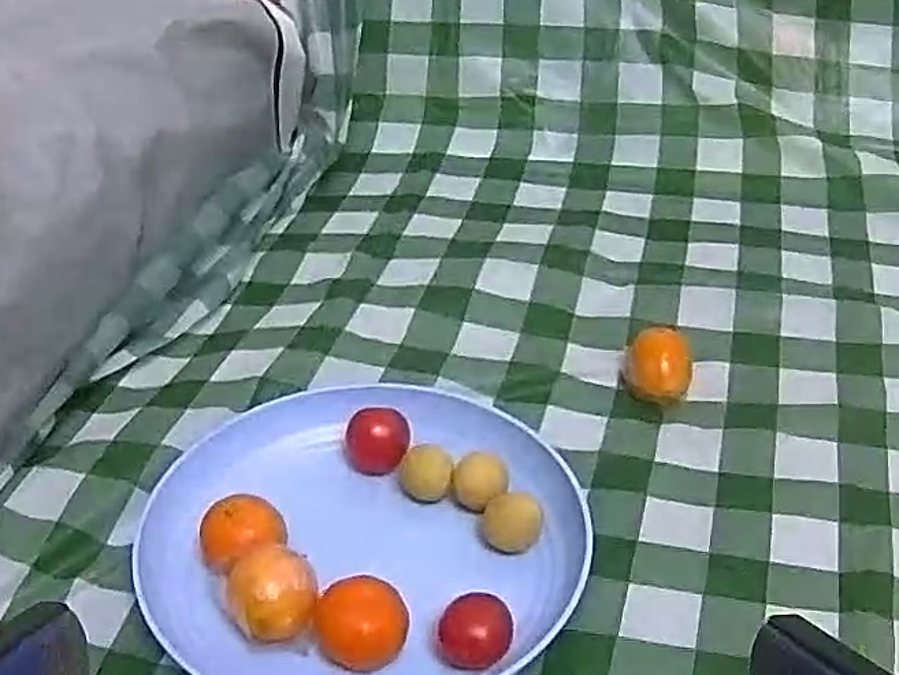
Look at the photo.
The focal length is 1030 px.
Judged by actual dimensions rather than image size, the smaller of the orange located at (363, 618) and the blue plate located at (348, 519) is the orange.
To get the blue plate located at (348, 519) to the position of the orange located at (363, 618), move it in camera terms 0.4 inches right, 1.1 inches down and 3.0 inches back.
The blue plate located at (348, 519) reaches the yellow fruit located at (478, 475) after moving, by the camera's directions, 2.4 inches right, 0.8 inches up and 0.1 inches back.
